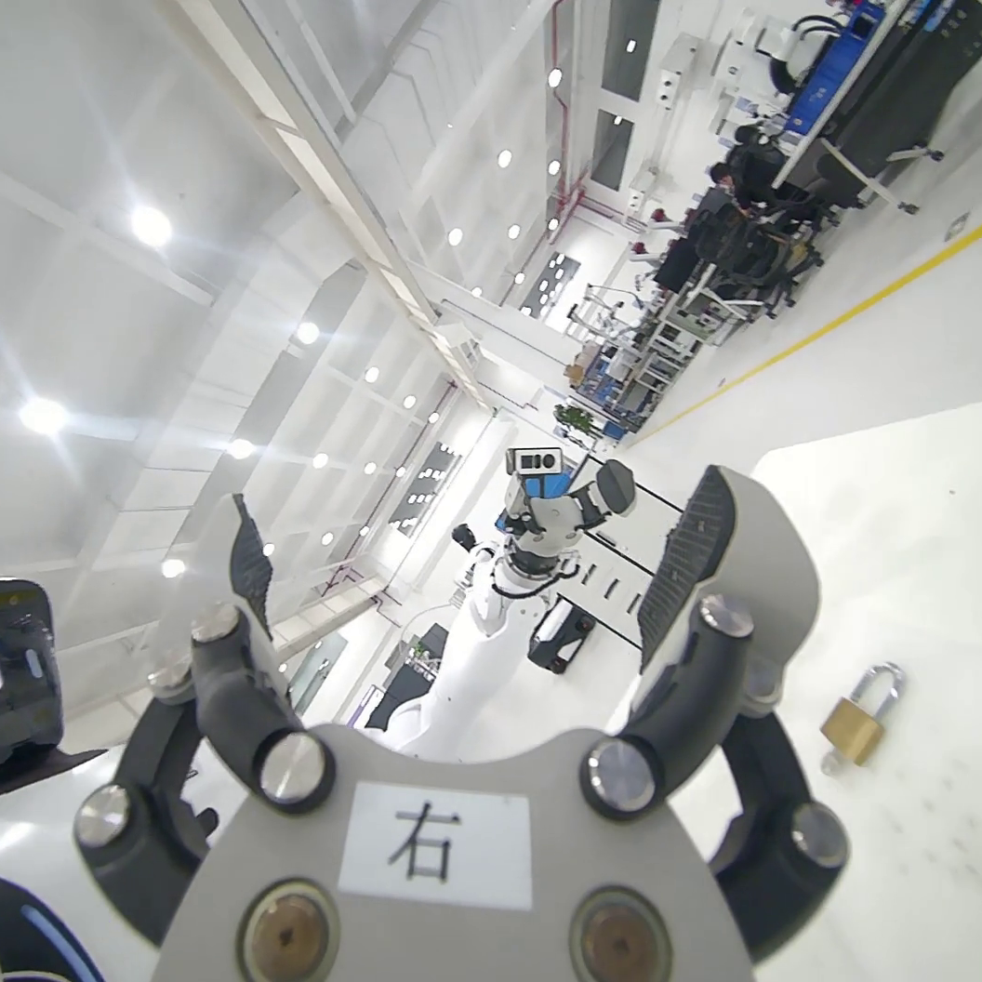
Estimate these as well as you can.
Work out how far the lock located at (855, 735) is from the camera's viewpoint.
Depth: 30.9 cm.
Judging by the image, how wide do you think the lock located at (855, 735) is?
3.8 cm, roughly.
